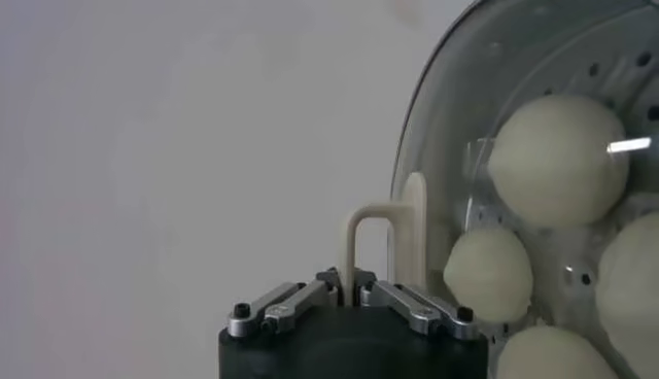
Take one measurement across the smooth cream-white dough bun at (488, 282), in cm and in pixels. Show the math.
Actual size ≈ 7.1 cm
Edges: (488, 229), (488, 320)
Size in the image = 320 − 229 = 91 px
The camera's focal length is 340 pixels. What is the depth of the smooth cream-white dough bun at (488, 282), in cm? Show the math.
Distance from the camera = focal length × actual size / size in the image = 340 × 7.1 / 91 = 26.5 cm
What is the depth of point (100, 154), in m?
0.48
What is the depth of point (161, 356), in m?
0.49
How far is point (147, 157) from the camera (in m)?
0.48
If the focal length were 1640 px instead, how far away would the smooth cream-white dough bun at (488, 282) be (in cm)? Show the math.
Distance from the camera = focal length × actual size / size in the image = 1640 × 7.1 / 91 = 128.0 cm
